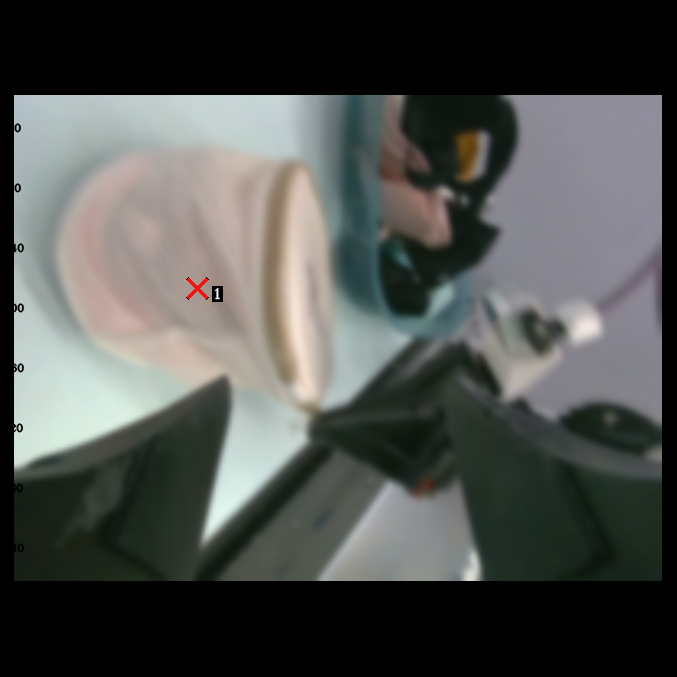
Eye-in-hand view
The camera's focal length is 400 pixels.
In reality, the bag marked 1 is 0.179 metres wide.
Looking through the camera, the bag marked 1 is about 0.226 metres away.
